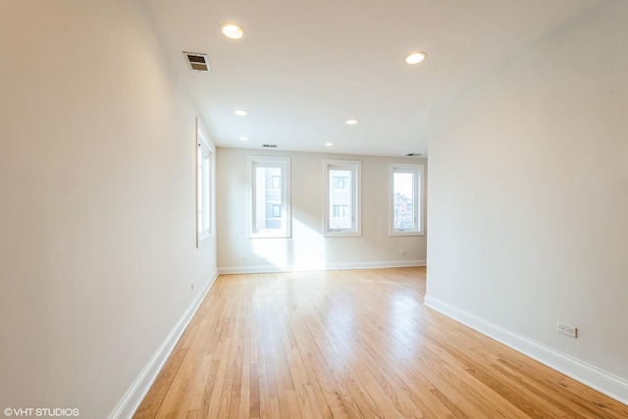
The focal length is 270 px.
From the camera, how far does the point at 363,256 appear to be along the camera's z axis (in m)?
6.12

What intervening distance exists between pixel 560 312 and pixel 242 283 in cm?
410

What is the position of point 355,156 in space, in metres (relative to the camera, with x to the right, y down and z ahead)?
(0.93, -1.18, 6.08)

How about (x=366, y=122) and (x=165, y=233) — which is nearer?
(x=165, y=233)

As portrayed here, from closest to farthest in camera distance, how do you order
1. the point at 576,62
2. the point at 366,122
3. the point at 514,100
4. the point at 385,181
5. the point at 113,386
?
the point at 113,386 → the point at 576,62 → the point at 514,100 → the point at 366,122 → the point at 385,181

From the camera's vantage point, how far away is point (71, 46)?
107cm

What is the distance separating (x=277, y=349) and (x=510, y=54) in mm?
3172

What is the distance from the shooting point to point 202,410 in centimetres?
159

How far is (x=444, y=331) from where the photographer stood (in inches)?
106

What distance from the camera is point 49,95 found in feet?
3.11

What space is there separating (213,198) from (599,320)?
5076 mm

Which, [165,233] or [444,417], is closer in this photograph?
[444,417]

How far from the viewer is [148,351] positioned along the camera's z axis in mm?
1855

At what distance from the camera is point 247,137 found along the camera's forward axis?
477 cm

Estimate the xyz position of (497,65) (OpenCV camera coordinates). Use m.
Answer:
(1.64, -1.29, 2.44)

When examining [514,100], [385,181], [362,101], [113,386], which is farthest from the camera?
[385,181]

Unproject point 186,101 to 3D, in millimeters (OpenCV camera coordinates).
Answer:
(-1359, -1155, 2930)

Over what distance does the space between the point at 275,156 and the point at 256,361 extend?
165 inches

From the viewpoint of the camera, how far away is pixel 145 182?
5.96 feet

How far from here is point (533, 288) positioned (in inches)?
86.4

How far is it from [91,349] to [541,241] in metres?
2.92

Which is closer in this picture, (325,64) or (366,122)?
(325,64)

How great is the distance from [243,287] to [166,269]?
7.67 feet
